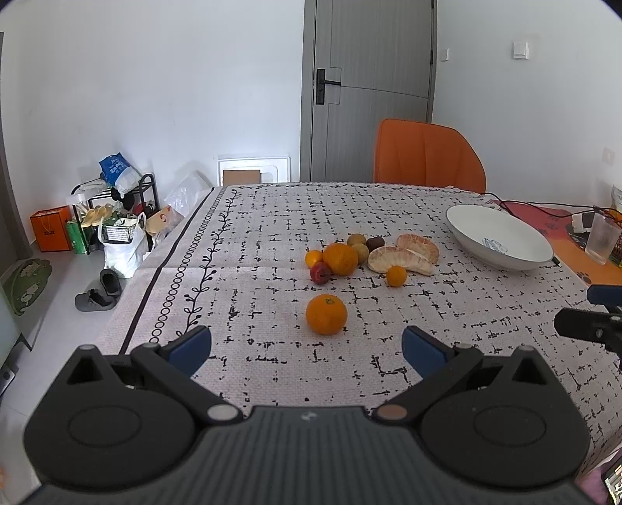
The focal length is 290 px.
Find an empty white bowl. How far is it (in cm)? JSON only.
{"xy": [500, 236], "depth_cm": 44.6}
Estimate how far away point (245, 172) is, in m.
1.751
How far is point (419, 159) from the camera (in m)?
0.916
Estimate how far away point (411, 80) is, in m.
1.546
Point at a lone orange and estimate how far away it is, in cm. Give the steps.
Pixel: (325, 314)
Opposite edges: (305, 315), (347, 315)
Span in the image = 347 - 305 = 42 px
True span ≈ 3.8 cm
Distance from the camera = focal length * true span / span in the image = 290 * 3.8 / 42 = 26.2 cm
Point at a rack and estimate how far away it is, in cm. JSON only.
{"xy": [156, 192], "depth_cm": 177.1}
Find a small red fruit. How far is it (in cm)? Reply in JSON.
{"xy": [320, 272], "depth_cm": 32.3}
